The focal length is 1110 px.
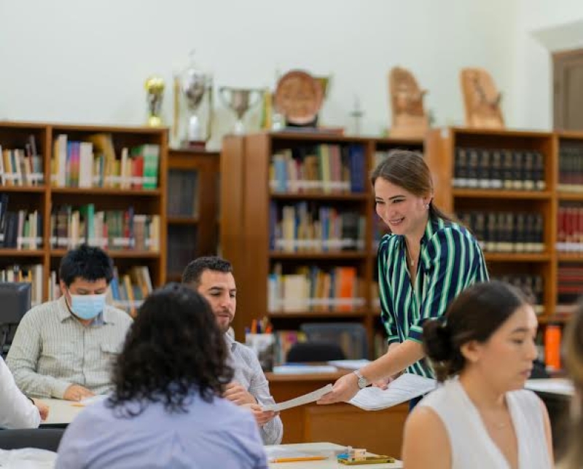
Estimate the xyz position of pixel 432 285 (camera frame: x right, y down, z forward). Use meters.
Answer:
(0.47, 0.17, 3.71)

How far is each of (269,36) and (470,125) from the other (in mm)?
1804

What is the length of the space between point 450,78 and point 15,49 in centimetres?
378

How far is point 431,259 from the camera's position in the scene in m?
3.73

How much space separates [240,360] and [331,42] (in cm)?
575

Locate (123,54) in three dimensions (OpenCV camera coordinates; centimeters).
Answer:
(-131, -141, 866)

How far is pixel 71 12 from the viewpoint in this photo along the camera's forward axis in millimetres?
8523

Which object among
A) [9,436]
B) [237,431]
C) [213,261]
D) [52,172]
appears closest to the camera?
[237,431]

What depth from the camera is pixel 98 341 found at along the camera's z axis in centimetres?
521

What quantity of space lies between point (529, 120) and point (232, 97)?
2814 millimetres

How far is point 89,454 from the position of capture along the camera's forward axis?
227cm

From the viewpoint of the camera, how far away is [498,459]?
2594 mm

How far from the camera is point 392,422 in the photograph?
18.6 feet

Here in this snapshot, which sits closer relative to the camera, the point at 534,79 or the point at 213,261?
the point at 213,261

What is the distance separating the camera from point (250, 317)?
839 cm

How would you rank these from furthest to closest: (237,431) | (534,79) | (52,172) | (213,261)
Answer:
(534,79) > (52,172) > (213,261) > (237,431)

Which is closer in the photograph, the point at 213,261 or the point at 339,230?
the point at 213,261

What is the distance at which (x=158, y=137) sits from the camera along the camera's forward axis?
314 inches

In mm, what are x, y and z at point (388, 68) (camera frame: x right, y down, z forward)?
(833, -1430, 9547)

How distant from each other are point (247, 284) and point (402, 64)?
8.33 feet

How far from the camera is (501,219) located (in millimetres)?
8461

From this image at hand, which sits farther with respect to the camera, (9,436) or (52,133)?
(52,133)

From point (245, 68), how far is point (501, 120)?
7.03 ft
